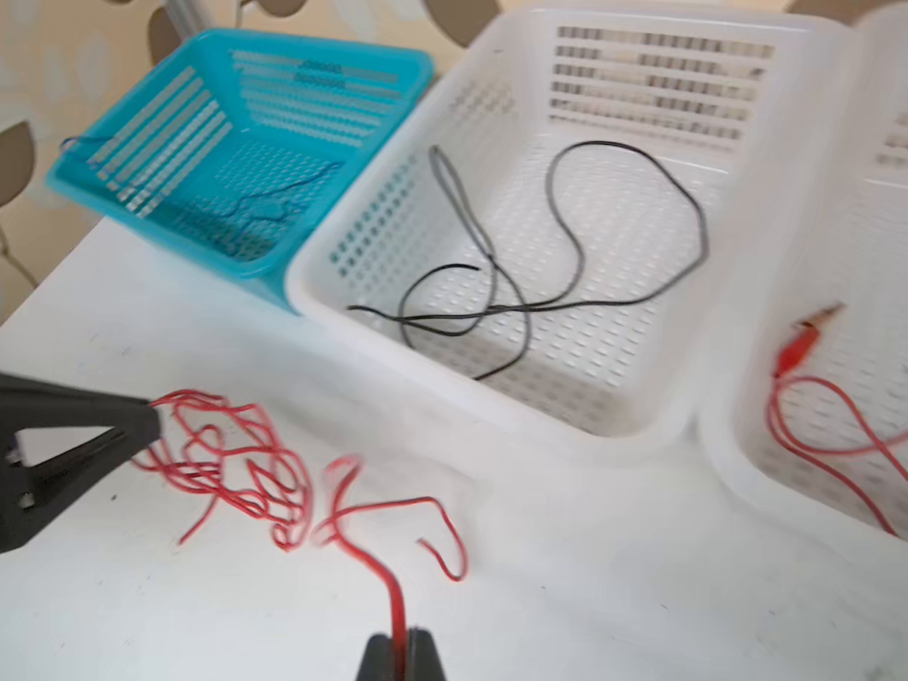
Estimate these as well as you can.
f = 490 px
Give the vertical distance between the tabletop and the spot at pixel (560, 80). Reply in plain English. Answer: It's 51 mm up.
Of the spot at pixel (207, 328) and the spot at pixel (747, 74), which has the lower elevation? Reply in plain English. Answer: It's the spot at pixel (207, 328).
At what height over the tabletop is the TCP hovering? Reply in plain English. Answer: The drop is 234 mm.
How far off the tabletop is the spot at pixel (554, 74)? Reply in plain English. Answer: It's 54 mm up.
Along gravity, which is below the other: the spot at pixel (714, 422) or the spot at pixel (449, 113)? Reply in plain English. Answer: The spot at pixel (449, 113) is lower.
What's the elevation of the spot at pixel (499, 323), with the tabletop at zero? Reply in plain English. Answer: It's 0 mm up.
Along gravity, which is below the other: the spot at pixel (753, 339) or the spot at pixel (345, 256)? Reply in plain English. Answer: The spot at pixel (345, 256) is lower.
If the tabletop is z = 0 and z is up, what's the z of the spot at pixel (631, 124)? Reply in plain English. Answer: It's 25 mm up.
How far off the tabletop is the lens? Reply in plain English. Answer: It's 337 mm up.
